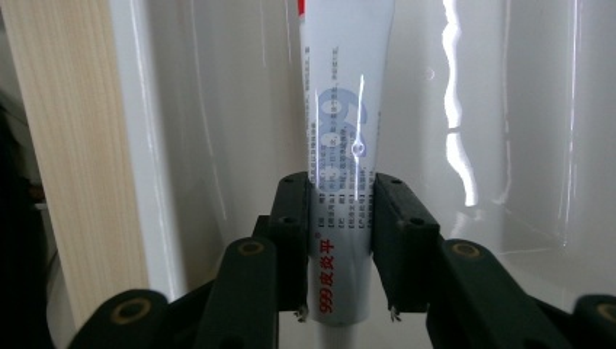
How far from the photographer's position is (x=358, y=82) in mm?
81

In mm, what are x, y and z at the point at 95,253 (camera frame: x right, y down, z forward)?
(-138, 52, 204)

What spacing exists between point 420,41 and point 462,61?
2.6 cm

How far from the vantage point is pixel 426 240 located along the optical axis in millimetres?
71

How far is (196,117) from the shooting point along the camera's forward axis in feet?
0.614

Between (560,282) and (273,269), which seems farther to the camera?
(560,282)

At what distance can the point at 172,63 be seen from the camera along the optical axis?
18.4 centimetres

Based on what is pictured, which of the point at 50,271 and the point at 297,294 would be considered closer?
the point at 297,294

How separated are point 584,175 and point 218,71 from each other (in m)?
0.217

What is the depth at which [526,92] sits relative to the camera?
17.3 centimetres

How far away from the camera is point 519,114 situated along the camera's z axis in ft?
0.573

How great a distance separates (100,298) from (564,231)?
0.292 metres

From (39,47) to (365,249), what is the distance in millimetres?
224

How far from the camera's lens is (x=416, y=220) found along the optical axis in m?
0.073

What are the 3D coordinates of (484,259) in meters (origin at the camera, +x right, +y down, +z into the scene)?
(0.036, 0.018, 0.065)

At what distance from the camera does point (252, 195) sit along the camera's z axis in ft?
0.629
